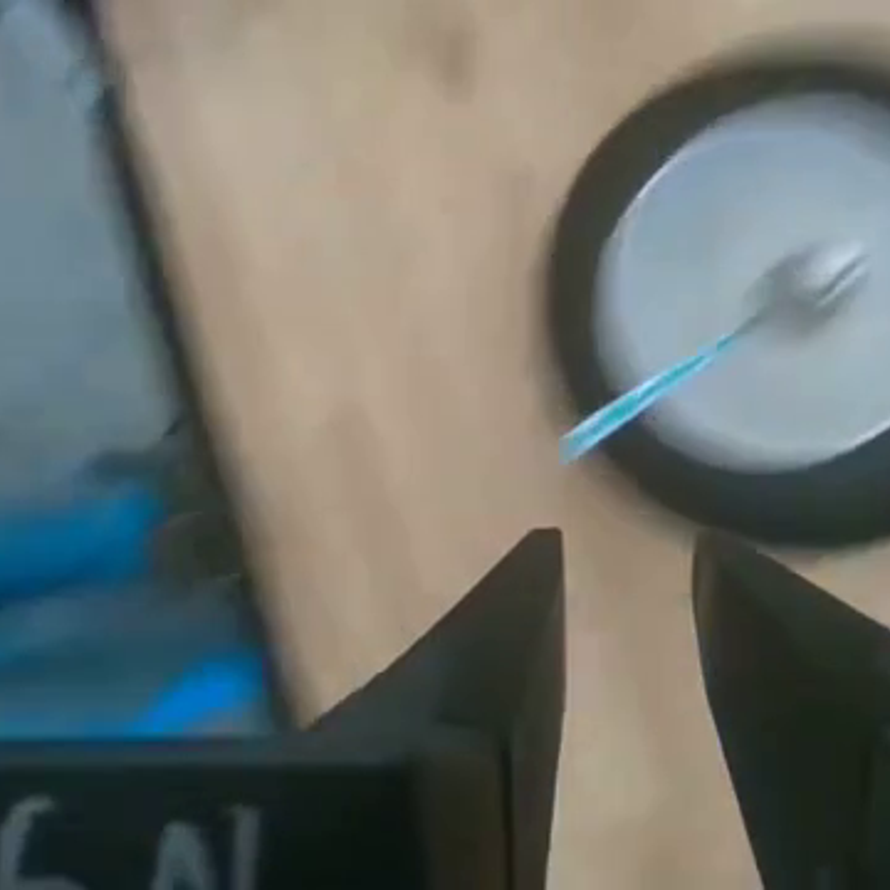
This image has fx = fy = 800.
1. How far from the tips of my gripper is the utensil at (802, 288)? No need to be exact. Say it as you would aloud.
Thirty-three centimetres
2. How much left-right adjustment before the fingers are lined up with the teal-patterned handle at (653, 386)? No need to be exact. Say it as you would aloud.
Four centimetres right
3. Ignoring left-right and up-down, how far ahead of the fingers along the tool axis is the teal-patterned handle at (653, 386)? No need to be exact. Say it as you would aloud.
Thirty centimetres
